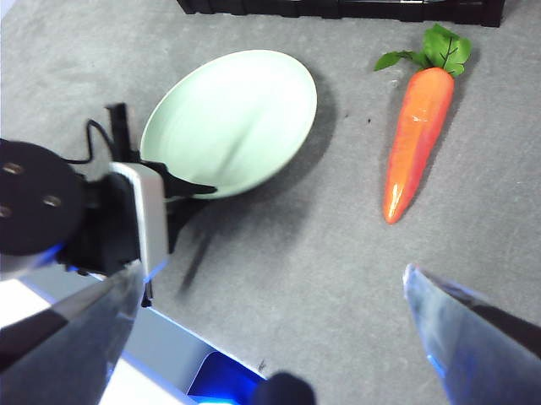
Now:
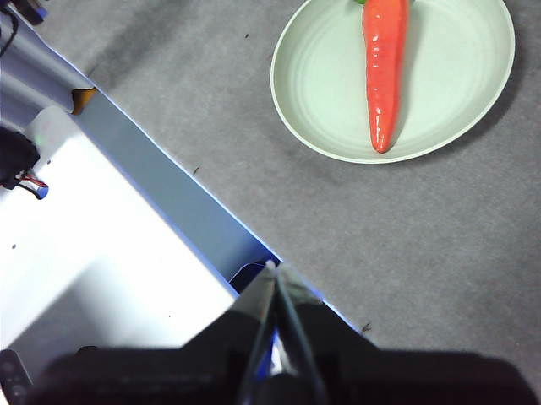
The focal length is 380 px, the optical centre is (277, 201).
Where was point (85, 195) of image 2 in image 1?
[3, 320]
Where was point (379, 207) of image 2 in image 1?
[254, 256]
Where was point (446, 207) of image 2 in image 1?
[302, 240]
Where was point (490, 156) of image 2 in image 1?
[325, 192]
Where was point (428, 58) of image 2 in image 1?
[265, 130]
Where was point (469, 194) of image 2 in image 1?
[316, 225]
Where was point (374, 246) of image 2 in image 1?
[255, 290]
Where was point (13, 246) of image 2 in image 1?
out of view
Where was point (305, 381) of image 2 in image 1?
on the gripper
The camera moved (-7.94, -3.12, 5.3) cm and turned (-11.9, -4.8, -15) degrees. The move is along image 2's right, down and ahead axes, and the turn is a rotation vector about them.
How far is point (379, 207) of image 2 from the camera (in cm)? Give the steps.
In image 1: (254, 256)
Lens distortion: small
Without the rotation = (254, 256) rotated by (11.9, 4.8, 15) degrees = (283, 174)
Shift in x = 283 - 379 = -96 px
Pixels from centre = 283 - 277 = 6 px
Depth = (focal length * move right - pixels from centre * move ahead) / shift = (380 * (-7.94) - 6 * 5.3) / (-96) = (-3017.2 - 31.8) / (-96) = -3049 / (-96) = 31.8 cm
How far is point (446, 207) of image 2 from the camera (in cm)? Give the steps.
In image 1: (302, 240)
Lens distortion: small
Without the rotation = (302, 240) rotated by (11.9, 4.8, 15) degrees = (333, 171)
Shift in x = 333 - 446 = -113 px
Pixels from centre = 333 - 277 = 56 px
Depth = (focal length * move right - pixels from centre * move ahead) / shift = (380 * (-7.94) - 56 * 5.3) / (-113) = (-3017.2 - 296.8) / (-113) = -3314 / (-113) = 29.3 cm
